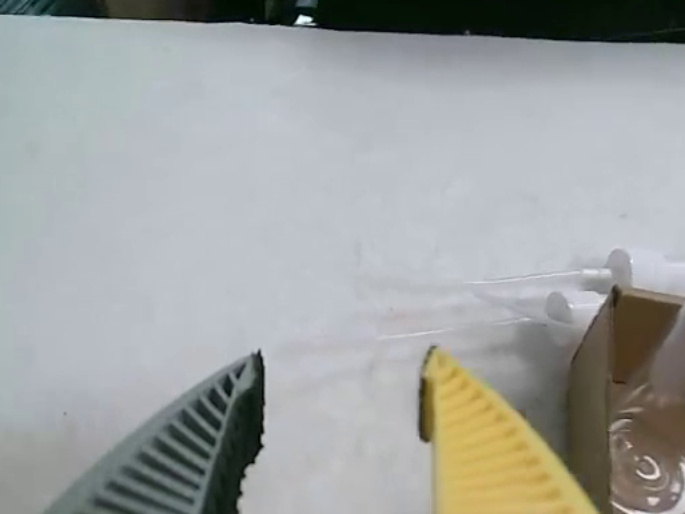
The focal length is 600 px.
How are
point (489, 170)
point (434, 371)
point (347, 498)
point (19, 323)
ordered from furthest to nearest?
point (489, 170), point (19, 323), point (347, 498), point (434, 371)

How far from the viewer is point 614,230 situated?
309 millimetres

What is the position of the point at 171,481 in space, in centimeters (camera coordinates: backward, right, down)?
(-8.8, -2.5, 3.3)

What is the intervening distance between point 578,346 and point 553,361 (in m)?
0.01

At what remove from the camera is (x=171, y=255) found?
29.3 cm

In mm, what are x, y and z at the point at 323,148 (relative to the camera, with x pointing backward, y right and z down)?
(-346, -11, -63)

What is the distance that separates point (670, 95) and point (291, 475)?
1.068 feet

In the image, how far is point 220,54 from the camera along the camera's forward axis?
1.340 ft

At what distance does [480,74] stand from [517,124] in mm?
54

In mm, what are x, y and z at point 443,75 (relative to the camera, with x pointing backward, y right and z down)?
(-393, 66, -118)

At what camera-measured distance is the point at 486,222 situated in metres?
0.31

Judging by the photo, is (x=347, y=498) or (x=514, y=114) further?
(x=514, y=114)

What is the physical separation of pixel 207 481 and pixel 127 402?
170 mm

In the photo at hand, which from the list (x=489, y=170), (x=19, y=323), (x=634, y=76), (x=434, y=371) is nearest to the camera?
(x=434, y=371)

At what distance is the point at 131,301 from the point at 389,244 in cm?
12.6

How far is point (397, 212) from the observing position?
1.031ft

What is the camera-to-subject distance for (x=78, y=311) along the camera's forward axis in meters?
0.27

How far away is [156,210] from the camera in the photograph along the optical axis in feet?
1.02

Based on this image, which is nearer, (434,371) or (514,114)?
(434,371)

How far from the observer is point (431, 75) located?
0.39 m

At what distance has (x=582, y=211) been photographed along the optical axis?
1.040ft

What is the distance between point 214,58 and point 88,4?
2.493ft
